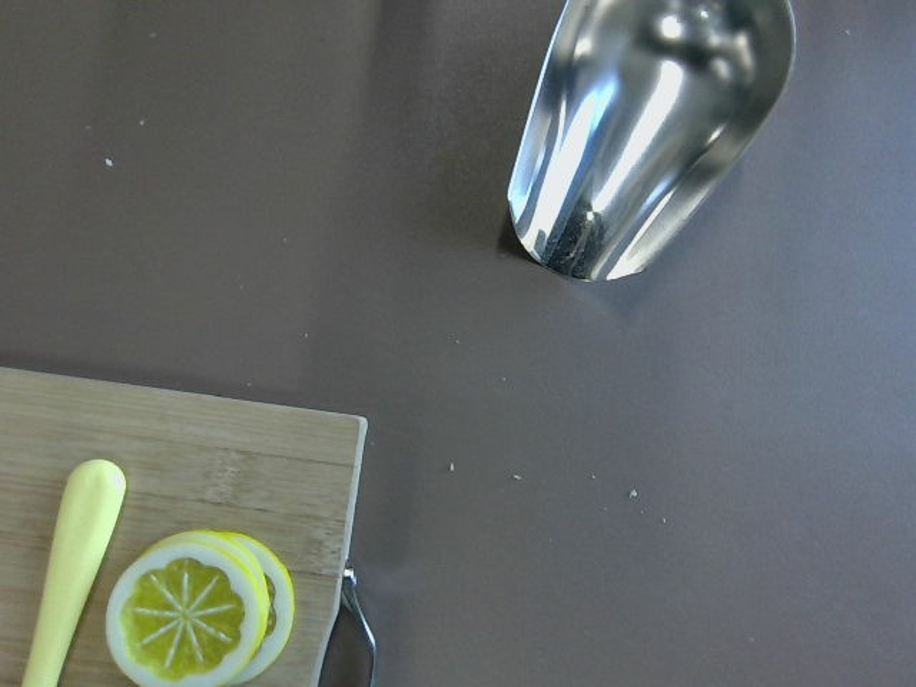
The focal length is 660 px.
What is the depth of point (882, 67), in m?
0.320
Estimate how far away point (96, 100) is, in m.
0.303
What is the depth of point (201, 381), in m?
0.291
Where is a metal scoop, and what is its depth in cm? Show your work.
Position in the image: (644, 129)
Opposite edges: (534, 96), (739, 156)
Size in pixels = √((739 - 534)² + (156 - 96)²) = 214 px
Actual size ≈ 9.4 cm
Depth = focal length × actual size / size in pixels = 660 × 9.4 / 214 = 29.0 cm
